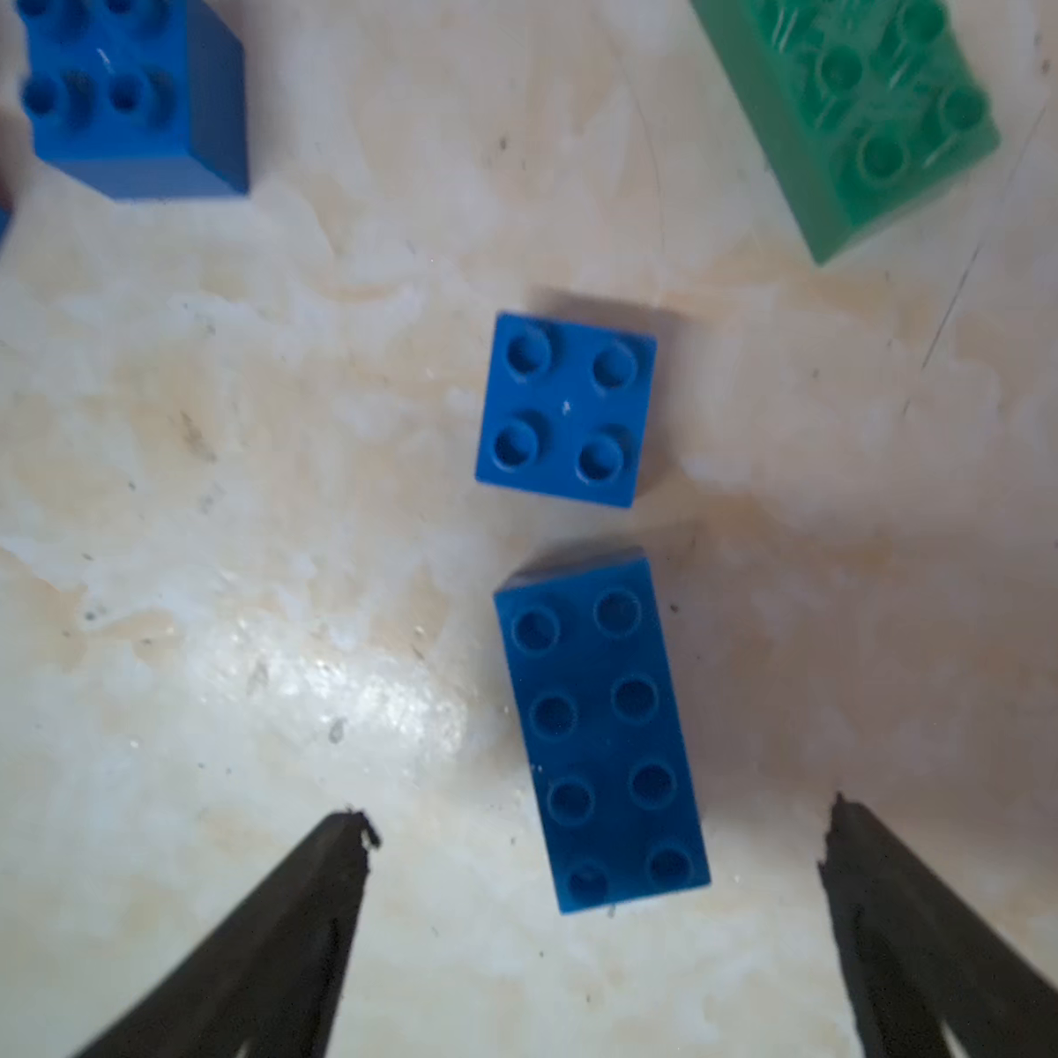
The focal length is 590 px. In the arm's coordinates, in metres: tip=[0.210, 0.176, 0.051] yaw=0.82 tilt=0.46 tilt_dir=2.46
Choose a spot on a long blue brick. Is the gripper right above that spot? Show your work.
Long blue brick: at (602, 732)
Going straight down, the gripper lands at: (594, 789)
Gap right in the image ≈ 0.002 m
Gap up in the image ≈ 0.011 m
Image right, in the arm's axes = (cos(yaw), sin(yaw)) = (cos(0.82), sin(0.82)) = (0.682, 0.731)
Image up, in the arm's axes = (-sin(yaw), cos(yaw)) = (-0.731, 0.682)
Move = gap right * image right + gap up * image up = 0.002 * (0.682, 0.731) + 0.011 * (-0.731, 0.682) = (-0.007, 0.009) m
Target = tip + move = (0.210, 0.176) + (-0.007, 0.009) = (0.203, 0.185) m
Length of the move = sqrt((-0.007)^2 + 0.009^2) = 0.011 m
Lined up (within 0.02 m)? 0.011 < 0.02, so yes
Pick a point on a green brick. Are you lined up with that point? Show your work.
Green brick: at (864, 109)
Going straight down, the gripper lands at: (594, 789)
Gap right in the image ≈ 0.051 m
Gap up in the image ≈ 0.124 m
Image right, in the arm's axes = (cos(yaw), sin(yaw)) = (cos(0.82), sin(0.82)) = (0.682, 0.731)
Image up, in the arm's axes = (-sin(yaw), cos(yaw)) = (-0.731, 0.682)
Move = gap right * image right + gap up * image up = 0.051 * (0.682, 0.731) + 0.124 * (-0.731, 0.682) = (-0.056, 0.122) m
Target = tip + move = (0.210, 0.176) + (-0.056, 0.122) = (0.154, 0.298) m
Length of the move = sqrt((-0.056)^2 + 0.122^2) = 0.134 m
Lined up (within 0.02 m)? 0.134 >= 0.02, so no
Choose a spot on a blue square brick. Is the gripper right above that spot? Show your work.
Blue square brick: at (565, 409)
Going straight down, the gripper lands at: (594, 789)
Gap right in the image ≈ -0.005 m
Gap up in the image ≈ 0.072 m
Image right, in the arm's axes = (cos(yaw), sin(yaw)) = (cos(0.82), sin(0.82)) = (0.682, 0.731)
Image up, in the arm's axes = (-sin(yaw), cos(yaw)) = (-0.731, 0.682)
Move = gap right * image right + gap up * image up = -0.005 * (0.682, 0.731) + 0.072 * (-0.731, 0.682) = (-0.056, 0.045) m
Target = tip + move = (0.210, 0.176) + (-0.056, 0.045) = (0.154, 0.221) m
Length of the move = sqrt((-0.056)^2 + 0.045^2) = 0.072 m
Lined up (within 0.02 m)? 0.072 >= 0.02, so no
